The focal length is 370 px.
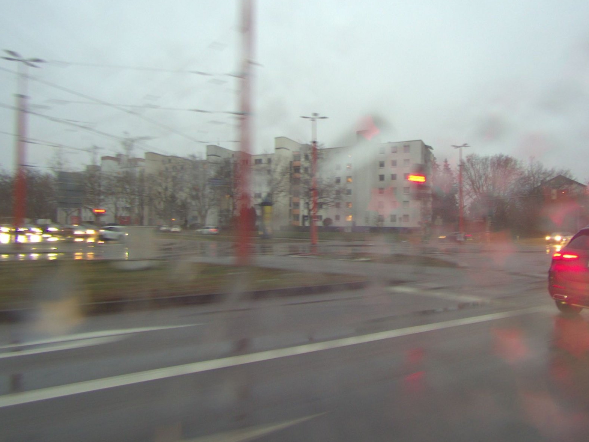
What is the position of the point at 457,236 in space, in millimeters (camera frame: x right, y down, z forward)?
(21613, 1910, 48332)

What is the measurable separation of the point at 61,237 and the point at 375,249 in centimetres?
3028

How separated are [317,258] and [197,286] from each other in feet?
31.9

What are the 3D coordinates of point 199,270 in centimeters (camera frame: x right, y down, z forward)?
(-288, 144, 1132)

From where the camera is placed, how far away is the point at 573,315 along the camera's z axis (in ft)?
16.6

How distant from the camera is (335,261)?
1514 centimetres

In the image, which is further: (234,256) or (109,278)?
(234,256)

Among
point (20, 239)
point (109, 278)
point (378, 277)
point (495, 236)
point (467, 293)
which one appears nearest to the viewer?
point (467, 293)

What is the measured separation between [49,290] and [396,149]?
7647 cm

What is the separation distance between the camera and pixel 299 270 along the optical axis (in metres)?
11.7

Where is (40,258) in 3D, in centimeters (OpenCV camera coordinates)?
(-1058, 152, 1582)

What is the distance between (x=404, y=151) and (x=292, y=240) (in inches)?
1770

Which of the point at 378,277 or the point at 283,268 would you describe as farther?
the point at 283,268

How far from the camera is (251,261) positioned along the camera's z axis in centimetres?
1358

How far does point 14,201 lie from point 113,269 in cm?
1968

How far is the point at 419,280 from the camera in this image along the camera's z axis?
10055 mm

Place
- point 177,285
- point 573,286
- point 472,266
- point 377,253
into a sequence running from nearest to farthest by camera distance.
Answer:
point 573,286 < point 177,285 < point 472,266 < point 377,253

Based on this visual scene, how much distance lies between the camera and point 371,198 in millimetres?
78360

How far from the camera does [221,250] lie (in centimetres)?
1853

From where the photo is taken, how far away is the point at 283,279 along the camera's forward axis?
8.52 m

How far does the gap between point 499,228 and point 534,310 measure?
65.4 meters

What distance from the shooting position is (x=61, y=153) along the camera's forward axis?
61.9 m

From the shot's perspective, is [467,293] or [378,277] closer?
[467,293]
